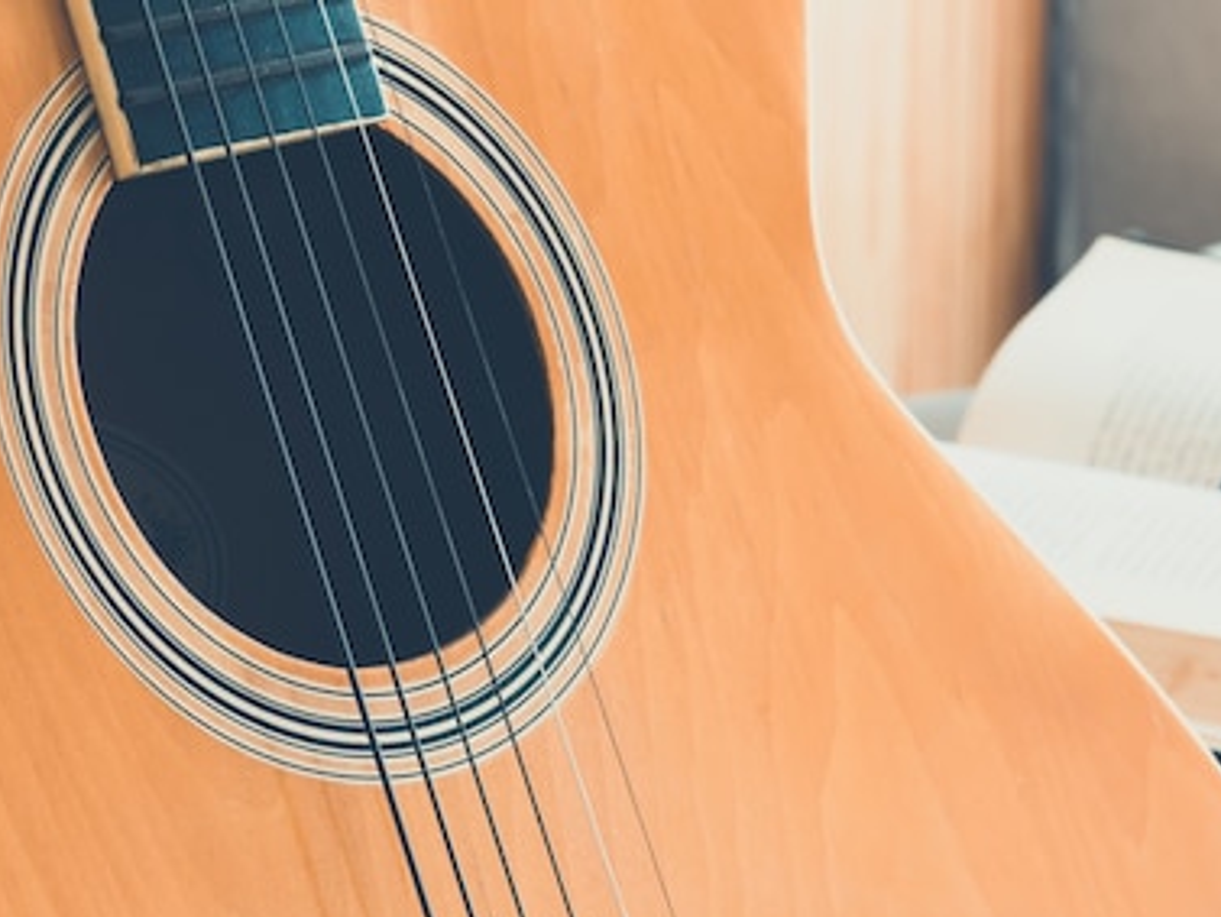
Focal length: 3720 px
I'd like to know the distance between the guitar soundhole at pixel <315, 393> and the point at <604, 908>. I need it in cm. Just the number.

11.7

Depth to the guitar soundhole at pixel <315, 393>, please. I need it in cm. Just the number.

73.7

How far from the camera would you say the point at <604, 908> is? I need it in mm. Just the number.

732

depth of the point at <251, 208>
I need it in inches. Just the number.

28.4

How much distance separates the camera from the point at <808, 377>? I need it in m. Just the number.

0.773

